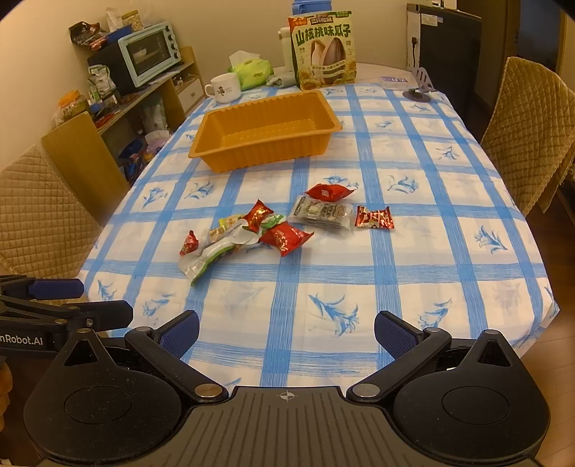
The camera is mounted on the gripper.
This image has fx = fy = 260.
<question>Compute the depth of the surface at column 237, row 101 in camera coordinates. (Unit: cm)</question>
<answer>about 74.1 cm</answer>
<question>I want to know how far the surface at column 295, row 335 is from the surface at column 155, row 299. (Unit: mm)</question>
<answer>about 205 mm</answer>
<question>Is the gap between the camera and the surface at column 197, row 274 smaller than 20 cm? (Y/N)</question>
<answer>N</answer>
